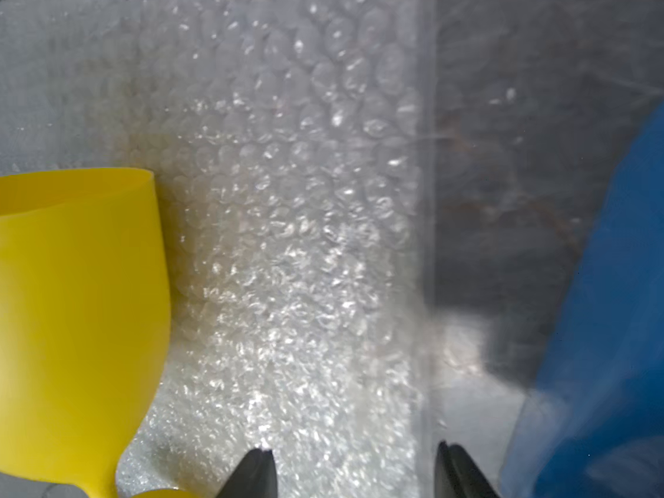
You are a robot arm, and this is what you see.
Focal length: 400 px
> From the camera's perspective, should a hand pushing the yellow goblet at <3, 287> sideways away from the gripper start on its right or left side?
right
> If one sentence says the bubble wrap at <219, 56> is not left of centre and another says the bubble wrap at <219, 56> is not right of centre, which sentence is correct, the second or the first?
the second
